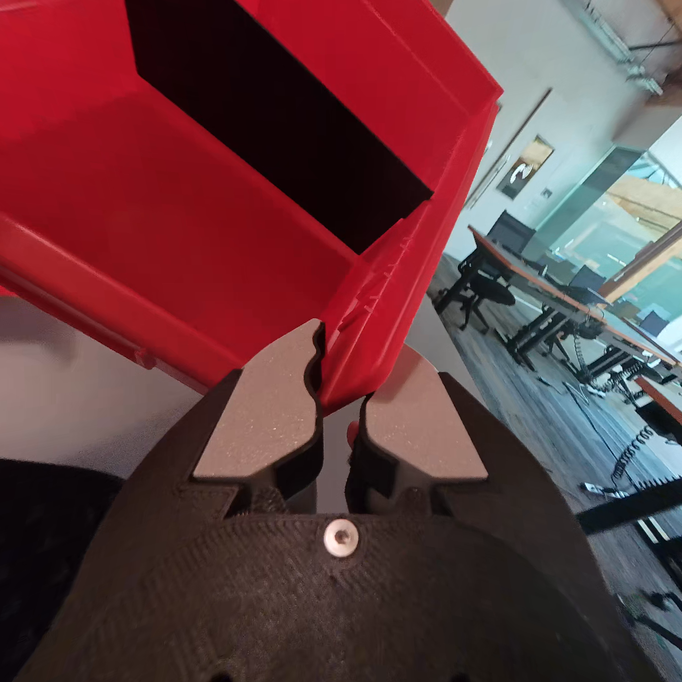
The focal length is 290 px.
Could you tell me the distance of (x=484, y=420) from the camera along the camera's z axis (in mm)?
78

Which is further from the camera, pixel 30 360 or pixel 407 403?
pixel 30 360

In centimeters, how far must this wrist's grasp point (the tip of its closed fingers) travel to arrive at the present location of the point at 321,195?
10.7

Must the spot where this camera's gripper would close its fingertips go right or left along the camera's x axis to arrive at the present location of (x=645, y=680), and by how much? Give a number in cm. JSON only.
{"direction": "right", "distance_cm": 4.2}

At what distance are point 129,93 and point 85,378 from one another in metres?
0.199

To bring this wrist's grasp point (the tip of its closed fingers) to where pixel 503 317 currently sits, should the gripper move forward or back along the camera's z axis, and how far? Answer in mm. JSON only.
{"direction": "forward", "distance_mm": 3712}

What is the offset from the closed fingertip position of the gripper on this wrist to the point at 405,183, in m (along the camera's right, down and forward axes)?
(0.038, -0.084, 0.023)

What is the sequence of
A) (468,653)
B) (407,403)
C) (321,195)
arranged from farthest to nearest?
(321,195) > (407,403) > (468,653)

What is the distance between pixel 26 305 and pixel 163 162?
0.181 meters

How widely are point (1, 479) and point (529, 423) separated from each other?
257.7 cm

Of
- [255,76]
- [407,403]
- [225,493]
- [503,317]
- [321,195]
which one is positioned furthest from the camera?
[503,317]

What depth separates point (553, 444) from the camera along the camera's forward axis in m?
2.076

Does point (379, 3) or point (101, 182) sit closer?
point (101, 182)

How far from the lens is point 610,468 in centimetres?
222.3

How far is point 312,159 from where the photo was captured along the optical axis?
0.591 ft

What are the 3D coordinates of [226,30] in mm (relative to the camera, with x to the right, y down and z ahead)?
(-58, -157, 145)

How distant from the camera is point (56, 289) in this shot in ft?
0.315

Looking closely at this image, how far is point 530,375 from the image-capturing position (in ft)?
9.262

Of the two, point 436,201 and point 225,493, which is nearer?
point 225,493

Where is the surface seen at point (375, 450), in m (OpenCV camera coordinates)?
(0.008, 0.027, 0.070)

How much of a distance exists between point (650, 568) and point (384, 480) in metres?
2.625

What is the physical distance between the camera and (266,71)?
153 mm

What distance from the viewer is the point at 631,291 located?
4166 millimetres

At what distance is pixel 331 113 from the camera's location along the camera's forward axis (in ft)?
0.514

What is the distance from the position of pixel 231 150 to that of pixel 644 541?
2.865 meters

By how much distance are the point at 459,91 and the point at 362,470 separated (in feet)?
0.956

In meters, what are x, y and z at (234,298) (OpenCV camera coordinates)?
(-0.065, -0.026, 0.176)
